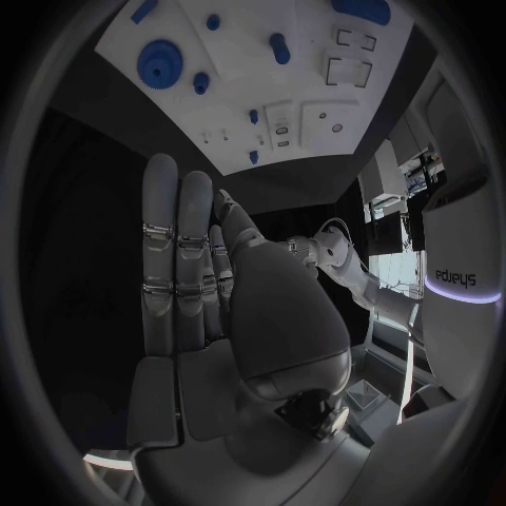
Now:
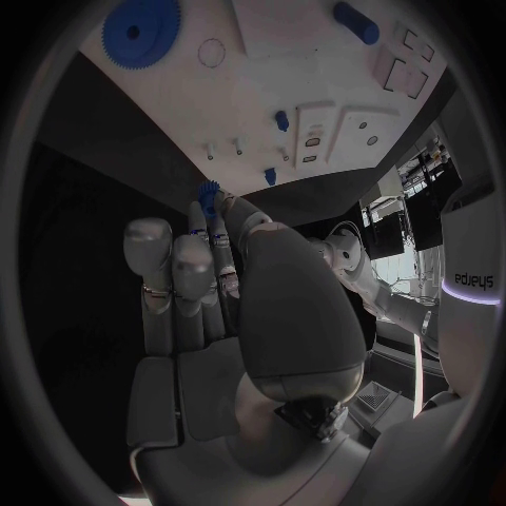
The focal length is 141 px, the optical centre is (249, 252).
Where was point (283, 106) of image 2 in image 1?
[254, 107]
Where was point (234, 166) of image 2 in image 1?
[225, 148]
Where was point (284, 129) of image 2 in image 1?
[254, 122]
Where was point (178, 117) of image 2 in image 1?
[184, 115]
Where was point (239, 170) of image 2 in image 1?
[229, 151]
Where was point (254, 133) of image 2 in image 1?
[236, 125]
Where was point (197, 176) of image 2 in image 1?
[198, 155]
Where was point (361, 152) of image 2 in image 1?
[330, 138]
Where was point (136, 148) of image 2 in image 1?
[155, 133]
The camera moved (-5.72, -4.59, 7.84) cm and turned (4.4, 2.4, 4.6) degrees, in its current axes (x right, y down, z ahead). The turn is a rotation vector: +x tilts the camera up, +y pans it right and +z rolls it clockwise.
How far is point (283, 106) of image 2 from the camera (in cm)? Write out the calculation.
Same point in image 1: (254, 107)
Lens distortion: too large to triangulate
Estimated depth ≈ 13.2 cm
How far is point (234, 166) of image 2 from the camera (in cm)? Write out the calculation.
Same point in image 1: (225, 148)
Lens distortion: too large to triangulate
Estimated depth ≈ 22.3 cm
